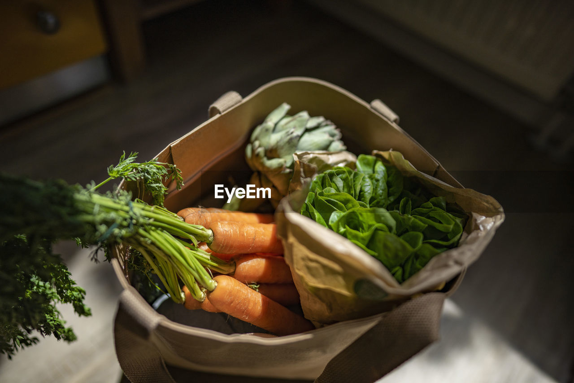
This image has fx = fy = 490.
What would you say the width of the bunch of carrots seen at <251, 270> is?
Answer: About 14.0cm across.
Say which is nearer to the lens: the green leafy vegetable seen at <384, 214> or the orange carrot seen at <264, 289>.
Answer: Looks like the green leafy vegetable.
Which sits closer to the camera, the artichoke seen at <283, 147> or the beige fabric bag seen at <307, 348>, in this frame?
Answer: The beige fabric bag.
